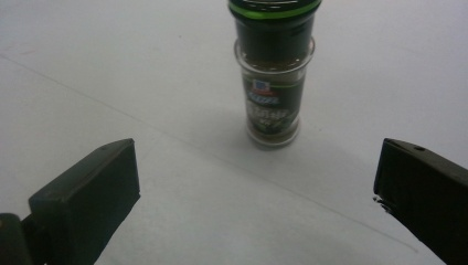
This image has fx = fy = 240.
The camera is 16 centimetres above the table.
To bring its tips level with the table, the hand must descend 6 centimetres.
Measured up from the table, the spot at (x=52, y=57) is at 0 centimetres.
